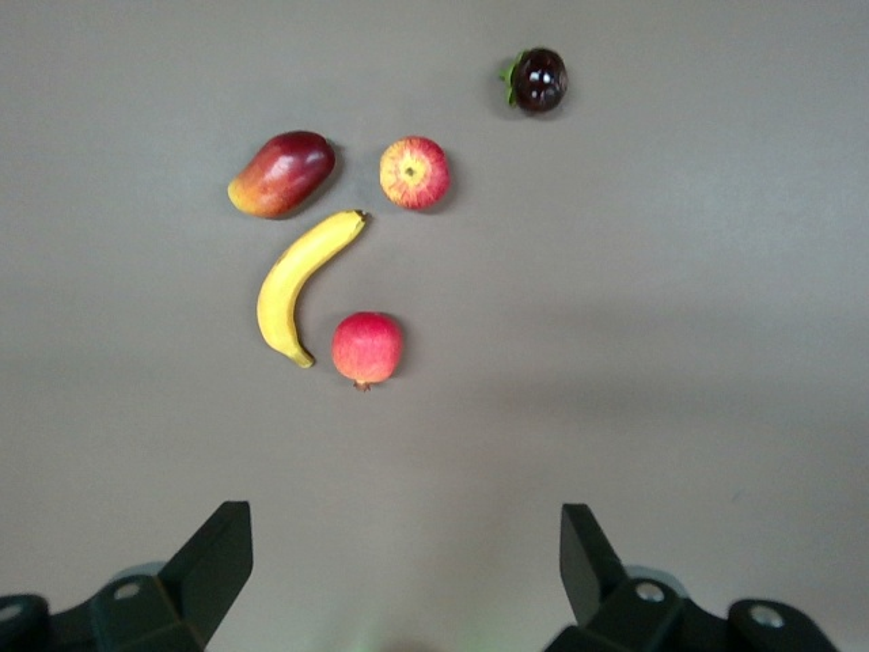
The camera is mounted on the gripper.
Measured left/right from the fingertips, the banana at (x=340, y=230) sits 97 millimetres to the left.
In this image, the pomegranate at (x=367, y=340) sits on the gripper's left.
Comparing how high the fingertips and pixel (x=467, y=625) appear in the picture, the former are higher.
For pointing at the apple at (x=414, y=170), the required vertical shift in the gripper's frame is up.
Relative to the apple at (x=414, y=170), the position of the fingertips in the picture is lower.
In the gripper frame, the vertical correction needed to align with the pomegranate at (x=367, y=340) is 19 millimetres up.
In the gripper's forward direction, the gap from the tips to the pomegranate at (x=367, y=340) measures 391 millimetres.
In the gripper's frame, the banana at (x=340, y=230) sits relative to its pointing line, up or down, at 136 millimetres up.
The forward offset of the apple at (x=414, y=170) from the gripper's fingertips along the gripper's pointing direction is 378 millimetres.
